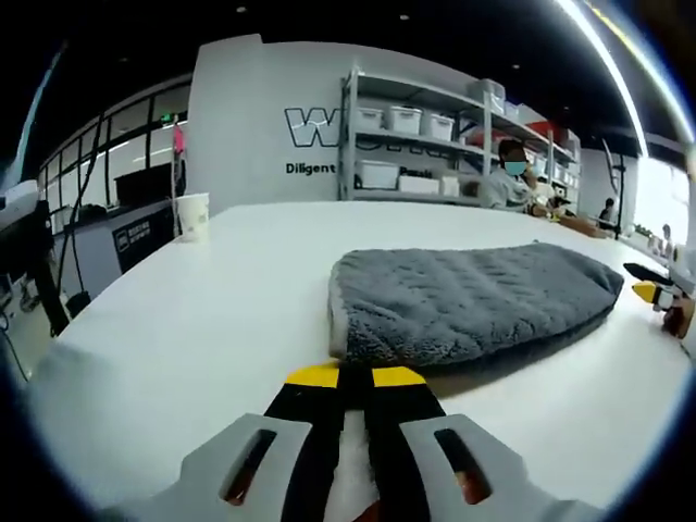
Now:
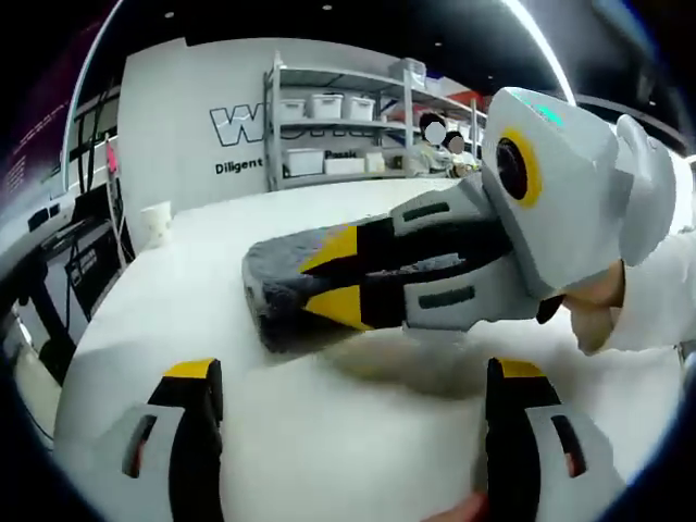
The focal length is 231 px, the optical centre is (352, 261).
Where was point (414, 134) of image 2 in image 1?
[492, 161]
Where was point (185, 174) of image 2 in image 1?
[254, 168]
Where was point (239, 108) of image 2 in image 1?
[316, 110]
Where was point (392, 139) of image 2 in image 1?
[469, 164]
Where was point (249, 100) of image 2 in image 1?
[326, 104]
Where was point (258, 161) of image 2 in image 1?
[330, 167]
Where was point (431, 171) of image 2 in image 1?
[508, 203]
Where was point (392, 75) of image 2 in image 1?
[472, 96]
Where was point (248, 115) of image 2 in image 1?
[324, 119]
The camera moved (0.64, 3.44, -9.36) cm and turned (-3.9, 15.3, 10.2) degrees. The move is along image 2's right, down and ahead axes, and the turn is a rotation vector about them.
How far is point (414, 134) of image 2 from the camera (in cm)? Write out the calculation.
In image 1: (492, 161)
Lens distortion: too large to triangulate
Depth ≈ 283.3 cm
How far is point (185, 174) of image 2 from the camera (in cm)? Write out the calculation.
In image 1: (254, 168)
Lens distortion: too large to triangulate
Depth ≈ 179.8 cm
